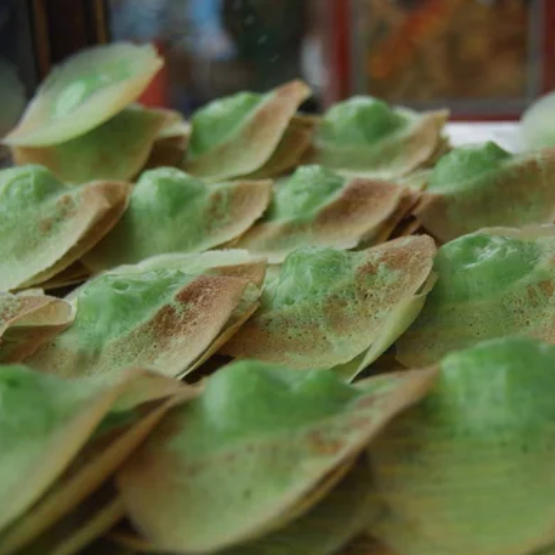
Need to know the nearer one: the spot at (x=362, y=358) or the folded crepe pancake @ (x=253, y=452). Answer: The folded crepe pancake @ (x=253, y=452), by the look of it.
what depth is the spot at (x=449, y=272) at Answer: I'd estimate 57.3 centimeters.
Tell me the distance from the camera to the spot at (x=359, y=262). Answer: Close to 58.1 centimeters.
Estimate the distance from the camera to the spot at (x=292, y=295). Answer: Close to 57.4 centimeters.
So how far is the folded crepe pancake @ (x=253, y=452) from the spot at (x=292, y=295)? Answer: About 13.2 centimeters apart.
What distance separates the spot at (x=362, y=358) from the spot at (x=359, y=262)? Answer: ~4.6 centimeters
